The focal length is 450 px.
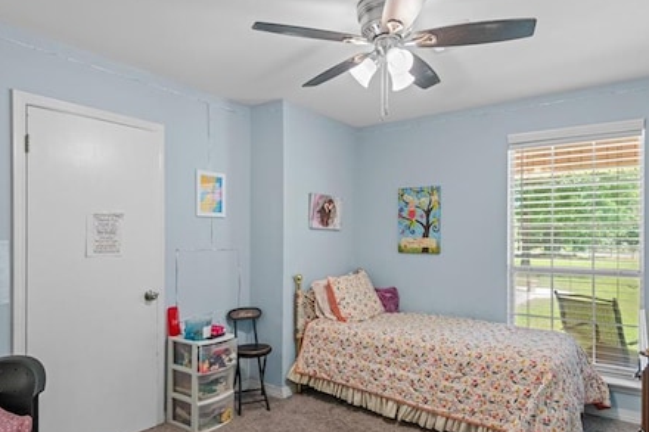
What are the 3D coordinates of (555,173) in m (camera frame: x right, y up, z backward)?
(1.88, 0.34, -3.67)

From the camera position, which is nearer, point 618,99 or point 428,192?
point 618,99

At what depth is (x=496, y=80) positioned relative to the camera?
3.33 metres

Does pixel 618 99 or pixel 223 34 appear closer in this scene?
pixel 223 34

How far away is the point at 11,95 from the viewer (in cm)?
256

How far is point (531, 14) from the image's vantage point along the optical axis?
2.39 m

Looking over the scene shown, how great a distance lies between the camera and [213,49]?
2.84 m

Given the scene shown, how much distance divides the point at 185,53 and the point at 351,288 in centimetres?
231

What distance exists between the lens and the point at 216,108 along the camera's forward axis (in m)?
3.76

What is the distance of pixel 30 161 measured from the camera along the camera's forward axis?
8.53 feet

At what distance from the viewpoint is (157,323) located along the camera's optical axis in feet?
10.5

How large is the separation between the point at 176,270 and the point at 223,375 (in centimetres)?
86

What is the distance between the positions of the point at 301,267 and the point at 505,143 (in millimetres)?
2062

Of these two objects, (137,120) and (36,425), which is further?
(137,120)

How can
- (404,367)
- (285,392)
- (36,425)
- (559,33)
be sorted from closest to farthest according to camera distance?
(36,425), (559,33), (404,367), (285,392)

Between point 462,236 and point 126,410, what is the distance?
304 centimetres

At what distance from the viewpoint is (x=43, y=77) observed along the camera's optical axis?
8.85 ft

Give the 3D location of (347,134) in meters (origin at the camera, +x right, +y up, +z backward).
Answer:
(0.24, 0.82, -4.66)

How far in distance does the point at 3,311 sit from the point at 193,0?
196 cm

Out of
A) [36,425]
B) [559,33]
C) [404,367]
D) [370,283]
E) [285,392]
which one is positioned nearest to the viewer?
[36,425]

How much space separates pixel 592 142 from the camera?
11.5 ft

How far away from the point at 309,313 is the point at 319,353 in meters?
0.40

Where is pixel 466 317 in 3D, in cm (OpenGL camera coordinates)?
(128, -92, -396)
